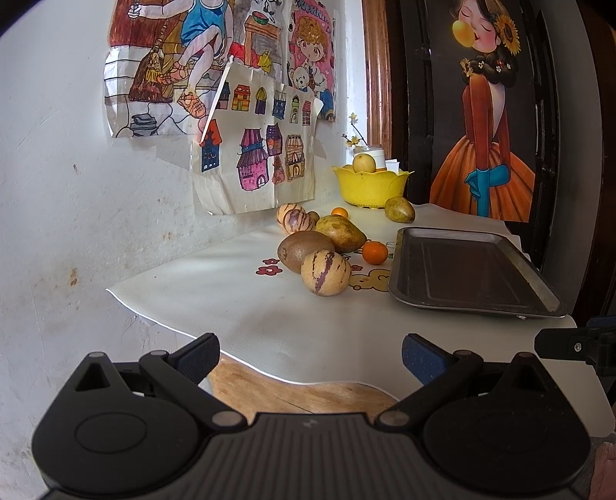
From the lens, the green mango at pixel [341, 232] is about 0.370 m away.
The real-world distance between the empty metal tray at pixel [470, 269] and the green mango at pixel [341, 232] is approximately 0.181 m.
The striped pepino melon at pixel [325, 272] is approximately 0.046 m in width.
The distance from the camera to the striped pepino melon at pixel [325, 272] is 0.253 m.
The empty metal tray at pixel [470, 269] has a depth from the camera of 0.336 m.
